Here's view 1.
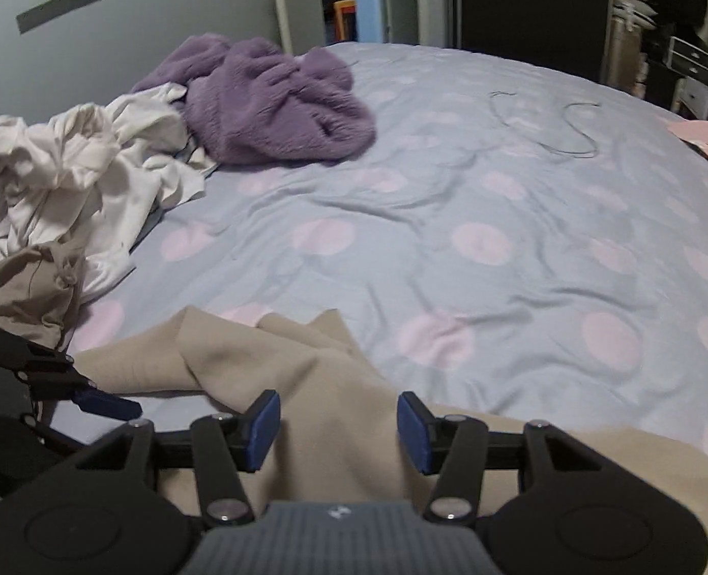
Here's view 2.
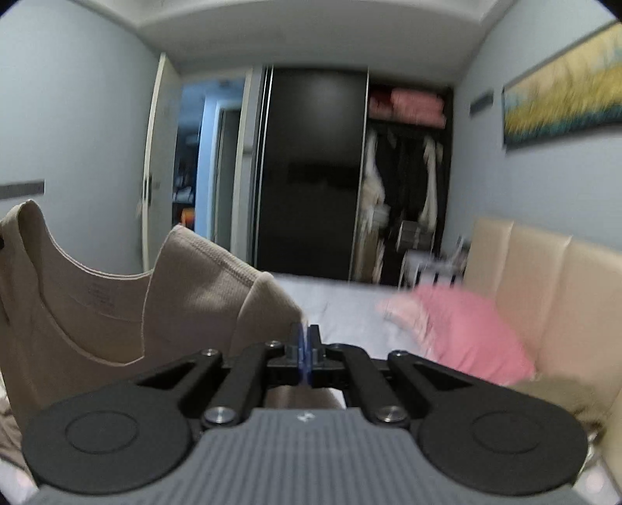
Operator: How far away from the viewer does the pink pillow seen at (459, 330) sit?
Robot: The distance between the lens and the pink pillow seen at (459, 330) is 91.7 cm.
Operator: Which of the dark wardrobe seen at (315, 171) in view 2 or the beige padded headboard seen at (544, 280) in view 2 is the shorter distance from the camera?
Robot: Depth-wise, of the dark wardrobe seen at (315, 171) in view 2 and the beige padded headboard seen at (544, 280) in view 2, the nearer is the beige padded headboard.
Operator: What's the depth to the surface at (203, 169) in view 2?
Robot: The camera is separated from the surface at (203, 169) in view 2 by 376.9 cm.
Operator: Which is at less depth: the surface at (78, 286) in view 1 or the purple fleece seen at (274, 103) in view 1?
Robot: From the camera's viewpoint, the closer of the surface at (78, 286) in view 1 and the purple fleece seen at (274, 103) in view 1 is the surface at (78, 286) in view 1.
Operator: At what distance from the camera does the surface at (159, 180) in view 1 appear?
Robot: The distance from the camera to the surface at (159, 180) in view 1 comes out to 46.8 cm.
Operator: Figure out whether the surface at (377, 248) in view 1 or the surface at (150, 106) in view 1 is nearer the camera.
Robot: Of the surface at (377, 248) in view 1 and the surface at (150, 106) in view 1, the one nearer the lens is the surface at (377, 248) in view 1.
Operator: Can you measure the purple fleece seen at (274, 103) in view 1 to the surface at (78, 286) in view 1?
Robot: The purple fleece seen at (274, 103) in view 1 and the surface at (78, 286) in view 1 sit about 38.0 cm from each other.
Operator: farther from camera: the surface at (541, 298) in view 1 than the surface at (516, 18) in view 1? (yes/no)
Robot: No.
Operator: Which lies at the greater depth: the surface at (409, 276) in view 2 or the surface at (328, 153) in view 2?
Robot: Between the surface at (328, 153) in view 2 and the surface at (409, 276) in view 2, the one that lies farther from the camera is the surface at (328, 153) in view 2.
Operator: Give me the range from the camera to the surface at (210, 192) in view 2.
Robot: The range from the camera to the surface at (210, 192) in view 2 is 379.4 cm.
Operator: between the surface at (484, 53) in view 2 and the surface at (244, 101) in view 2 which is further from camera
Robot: Between the surface at (484, 53) in view 2 and the surface at (244, 101) in view 2, the one lying at greater depth is the surface at (244, 101) in view 2.
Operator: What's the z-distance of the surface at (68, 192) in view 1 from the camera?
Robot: Seen from the camera, the surface at (68, 192) in view 1 lies at a depth of 37.2 cm.
